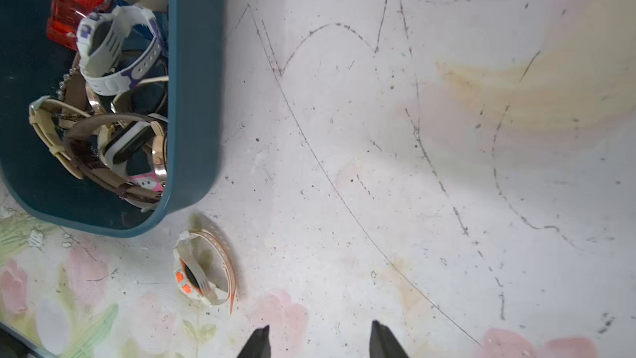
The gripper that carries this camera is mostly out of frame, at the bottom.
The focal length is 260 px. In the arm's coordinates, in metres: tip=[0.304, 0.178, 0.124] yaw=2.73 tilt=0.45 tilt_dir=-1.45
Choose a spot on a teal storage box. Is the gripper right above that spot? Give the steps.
Teal storage box: at (27, 63)
Going straight down, the gripper lands at: (352, 251)
Error right in the image ≈ -0.258 m
Error up in the image ≈ 0.136 m
Image right, in the arm's axes = (cos(yaw), sin(yaw)) = (cos(2.73), sin(2.73)) = (-0.916, 0.400)
Image up, in the arm's axes = (-sin(yaw), cos(yaw)) = (-0.400, -0.916)
Move = error right × image right + error up × image up = -0.258 × (-0.916, 0.400) + 0.136 × (-0.400, -0.916) = (0.182, -0.228) m
New position = tip + move = (0.304, 0.178) + (0.182, -0.228) = (0.486, -0.050) m
Distance to move = √(0.182² + (-0.228)²) = 0.292 m
Lined up (within 0.02 m)? 0.292 ≥ 0.02, so no
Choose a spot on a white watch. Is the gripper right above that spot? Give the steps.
White watch: at (99, 58)
Going straight down, the gripper lands at: (352, 251)
Error right in the image ≈ -0.162 m
Error up in the image ≈ 0.126 m
Image right, in the arm's axes = (cos(yaw), sin(yaw)) = (cos(2.73), sin(2.73)) = (-0.916, 0.400)
Image up, in the arm's axes = (-sin(yaw), cos(yaw)) = (-0.400, -0.916)
Move = error right × image right + error up × image up = -0.162 × (-0.916, 0.400) + 0.126 × (-0.400, -0.916) = (0.098, -0.180) m
New position = tip + move = (0.304, 0.178) + (0.098, -0.180) = (0.402, -0.002) m
Distance to move = √(0.098² + (-0.180)²) = 0.205 m
Lined up (within 0.02 m)? 0.205 ≥ 0.02, so no
